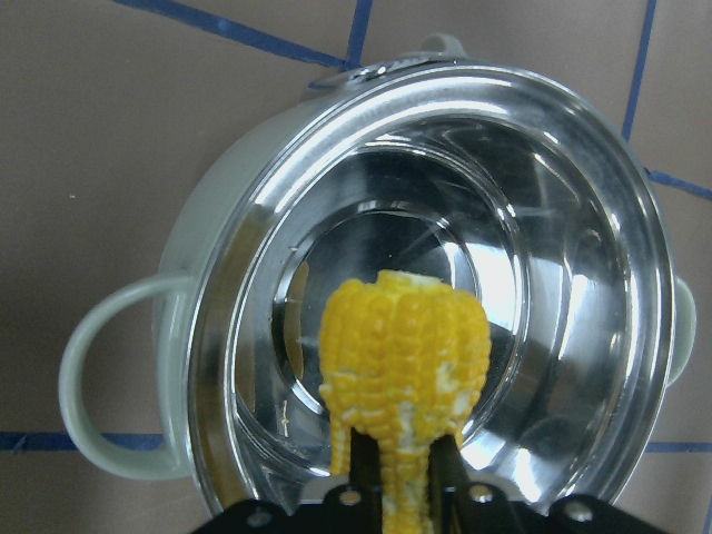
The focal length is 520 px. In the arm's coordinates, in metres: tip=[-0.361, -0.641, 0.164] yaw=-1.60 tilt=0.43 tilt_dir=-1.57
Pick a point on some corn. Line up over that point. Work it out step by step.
Corn: pixel (404, 338)
Going straight down, the gripper lands at: (399, 453)
Gap right in the image ~ -0.003 m
Gap up in the image ~ 0.040 m
Image right, in the arm's axes = (cos(yaw), sin(yaw)) = (cos(-1.60), sin(-1.60)) = (-0.029, -1.000)
Image up, in the arm's axes = (-sin(yaw), cos(yaw)) = (1.000, -0.029)
Move = gap right * image right + gap up * image up = -0.003 * (-0.029, -1.000) + 0.040 * (1.000, -0.029) = (0.040, 0.002) m
New position = tip + move = (-0.361, -0.641) + (0.040, 0.002) = (-0.321, -0.639) m
Length of the move = sqrt(0.040**2 + 0.002**2) = 0.040 m
Lined up before moving (within 0.02 m)? 0.040 >= 0.02, so no
